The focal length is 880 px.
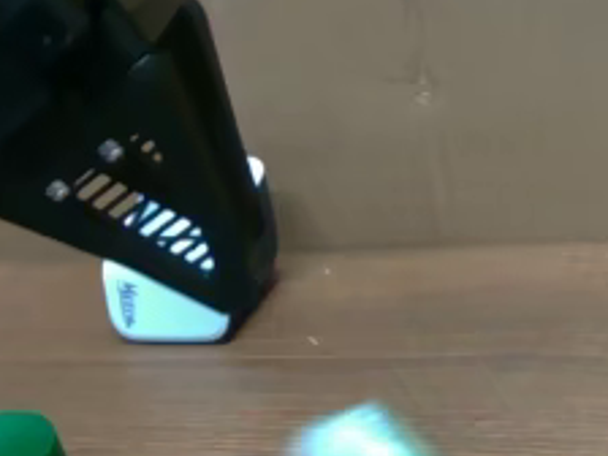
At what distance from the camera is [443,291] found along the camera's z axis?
0.582 metres

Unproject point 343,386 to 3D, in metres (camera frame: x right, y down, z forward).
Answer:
(0.023, 0.090, 0.495)

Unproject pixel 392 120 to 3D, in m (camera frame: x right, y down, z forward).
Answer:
(0.064, -0.076, 0.634)

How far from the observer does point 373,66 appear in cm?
62.4

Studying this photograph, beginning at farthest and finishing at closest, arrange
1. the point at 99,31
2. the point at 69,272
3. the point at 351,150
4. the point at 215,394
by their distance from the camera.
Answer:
the point at 69,272, the point at 351,150, the point at 215,394, the point at 99,31

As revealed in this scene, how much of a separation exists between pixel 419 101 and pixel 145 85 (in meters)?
0.406

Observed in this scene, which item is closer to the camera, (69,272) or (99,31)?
(99,31)

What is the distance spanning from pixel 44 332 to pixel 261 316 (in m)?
0.164

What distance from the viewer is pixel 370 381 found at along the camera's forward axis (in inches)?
19.51

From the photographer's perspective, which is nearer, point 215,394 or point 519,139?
point 215,394

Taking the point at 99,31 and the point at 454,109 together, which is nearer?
the point at 99,31

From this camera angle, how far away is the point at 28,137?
242 mm

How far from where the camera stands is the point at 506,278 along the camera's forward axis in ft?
1.911

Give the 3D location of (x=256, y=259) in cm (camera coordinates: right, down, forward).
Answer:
(-1.4, 1.0, 27.4)

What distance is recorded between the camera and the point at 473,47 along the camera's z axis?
1.945ft

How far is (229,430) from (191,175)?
10.04 inches

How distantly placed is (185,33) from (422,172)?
1.289 ft

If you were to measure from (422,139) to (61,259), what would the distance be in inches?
13.61

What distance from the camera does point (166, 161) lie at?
0.823 feet

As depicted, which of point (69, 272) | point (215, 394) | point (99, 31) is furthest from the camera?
point (69, 272)

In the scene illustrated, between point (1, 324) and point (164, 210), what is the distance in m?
0.457

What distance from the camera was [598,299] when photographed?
0.529 meters

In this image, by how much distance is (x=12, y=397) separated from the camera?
0.560 metres
